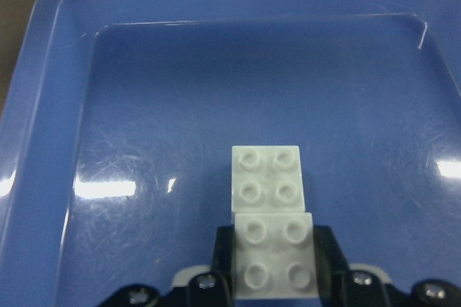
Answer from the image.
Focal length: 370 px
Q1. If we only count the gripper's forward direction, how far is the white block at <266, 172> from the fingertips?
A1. 0.4 in

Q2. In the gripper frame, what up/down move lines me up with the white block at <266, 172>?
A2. up: 1.3 in

